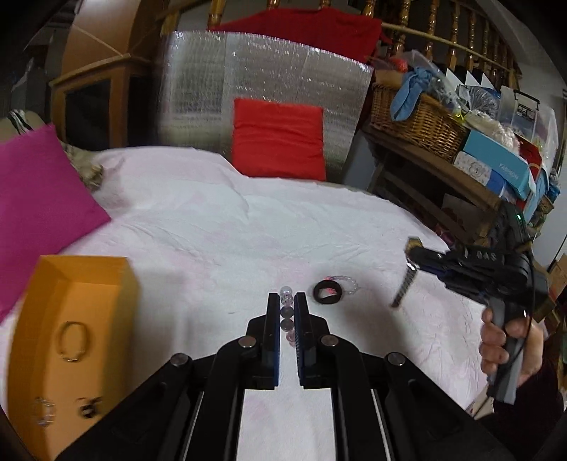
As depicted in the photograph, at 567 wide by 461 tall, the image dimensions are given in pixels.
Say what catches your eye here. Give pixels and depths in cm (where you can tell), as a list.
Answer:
- red cushion [280, 138]: 81.8 cm
- white bedspread [213, 240]: 40.5 cm
- orange box [71, 340]
- clear bead bracelet [349, 284]
- wicker basket [418, 120]: 60.6 cm
- pink cushion [39, 198]

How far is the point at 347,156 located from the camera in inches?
44.39

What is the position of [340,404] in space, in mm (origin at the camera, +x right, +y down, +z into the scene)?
(15, 43, 45)

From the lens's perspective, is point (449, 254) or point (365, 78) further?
point (365, 78)

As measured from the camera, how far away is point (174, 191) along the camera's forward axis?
0.516m

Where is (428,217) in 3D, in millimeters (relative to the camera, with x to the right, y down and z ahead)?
(717, -129, 899)

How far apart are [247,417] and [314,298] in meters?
0.204

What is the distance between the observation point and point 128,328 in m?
0.212

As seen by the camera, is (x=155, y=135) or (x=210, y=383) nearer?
(x=210, y=383)

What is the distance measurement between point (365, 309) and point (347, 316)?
41 mm

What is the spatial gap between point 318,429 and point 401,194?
1.177 meters

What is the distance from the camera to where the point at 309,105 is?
2.897 ft

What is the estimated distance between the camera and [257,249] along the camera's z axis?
0.406 m

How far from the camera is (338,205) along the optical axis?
2.069 feet

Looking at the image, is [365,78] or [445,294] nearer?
[445,294]

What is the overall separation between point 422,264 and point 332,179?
3.322 ft

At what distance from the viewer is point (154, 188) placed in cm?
50.2

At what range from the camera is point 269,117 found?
81.9cm
